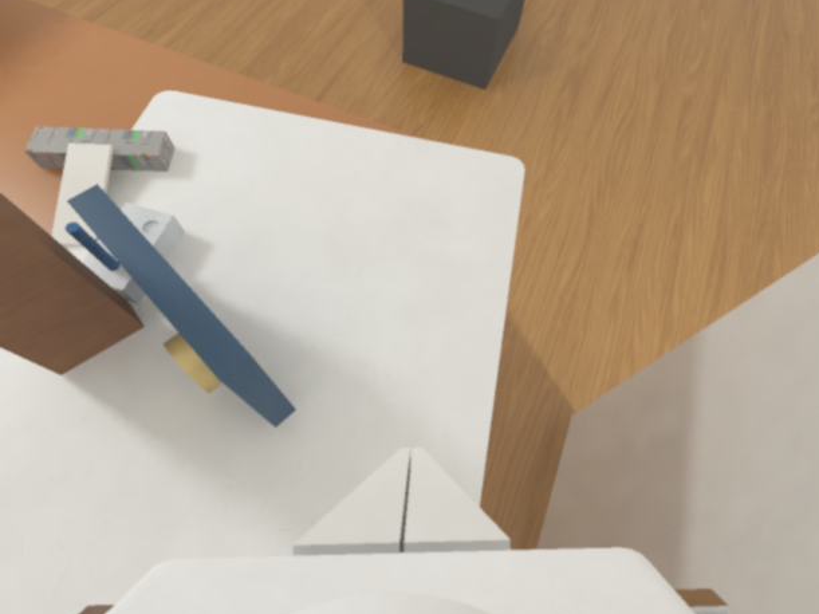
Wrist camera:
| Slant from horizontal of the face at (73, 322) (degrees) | 90 |
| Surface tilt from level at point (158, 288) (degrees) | 0 |
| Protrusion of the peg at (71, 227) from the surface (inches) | 2 |
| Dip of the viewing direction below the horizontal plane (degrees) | 64 |
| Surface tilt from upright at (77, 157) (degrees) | 77 |
